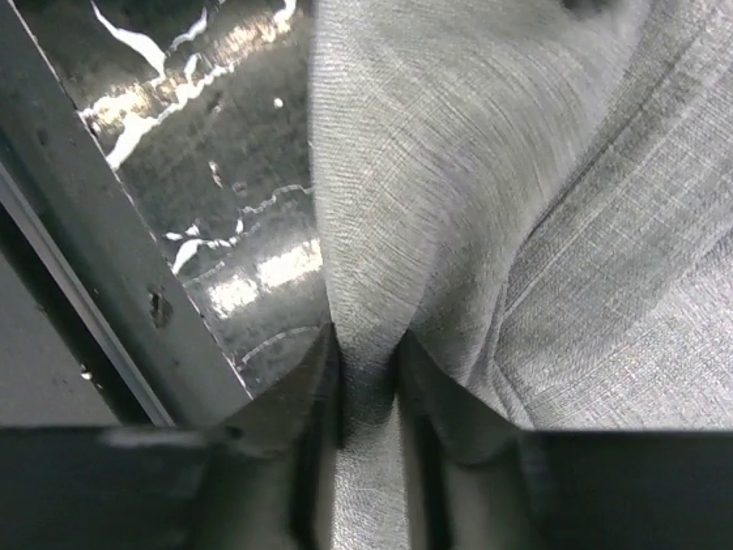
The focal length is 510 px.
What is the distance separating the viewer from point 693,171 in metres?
0.131

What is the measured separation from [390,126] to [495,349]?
7.2cm

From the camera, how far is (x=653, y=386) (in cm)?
15.2

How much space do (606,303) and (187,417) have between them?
0.138 meters

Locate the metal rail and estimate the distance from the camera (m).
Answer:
[71, 218], 0.153 m

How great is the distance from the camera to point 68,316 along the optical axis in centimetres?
16.2

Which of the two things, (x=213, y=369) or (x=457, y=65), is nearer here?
(x=457, y=65)

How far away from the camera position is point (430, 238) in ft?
0.417

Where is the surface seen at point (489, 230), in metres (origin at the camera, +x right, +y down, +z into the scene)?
(0.032, -0.011, 0.131)

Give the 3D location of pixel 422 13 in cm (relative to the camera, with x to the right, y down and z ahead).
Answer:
(1.3, -6.2, 12.1)

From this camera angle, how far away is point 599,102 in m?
0.123

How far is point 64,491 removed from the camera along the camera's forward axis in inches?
1.25

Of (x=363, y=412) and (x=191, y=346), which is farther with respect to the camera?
(x=191, y=346)

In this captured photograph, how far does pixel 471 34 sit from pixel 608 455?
0.111 metres

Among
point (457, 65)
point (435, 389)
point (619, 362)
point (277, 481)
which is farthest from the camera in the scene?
point (619, 362)

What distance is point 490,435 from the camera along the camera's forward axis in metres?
0.074

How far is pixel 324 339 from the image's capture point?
0.437 feet

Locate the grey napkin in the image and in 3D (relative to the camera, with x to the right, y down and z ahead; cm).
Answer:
[476,153], at (2.6, -2.9, 12.2)

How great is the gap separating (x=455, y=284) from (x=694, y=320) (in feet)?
0.243
